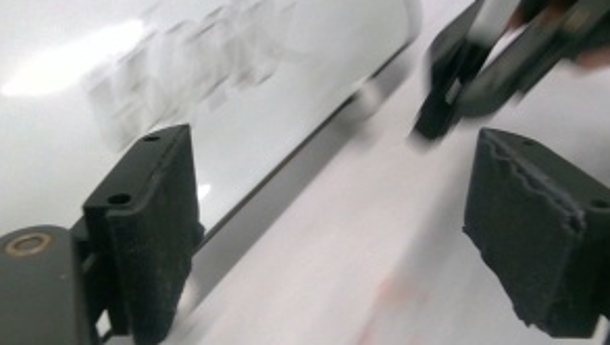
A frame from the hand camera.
**Give me the depth of the spot at pixel (477, 196).**
0.107 m

**What is the depth value of the spot at pixel (240, 302)?**
0.214 m

**Using depth, how far is the spot at pixel (234, 69) from the spot at pixel (240, 302)?**
0.114 m

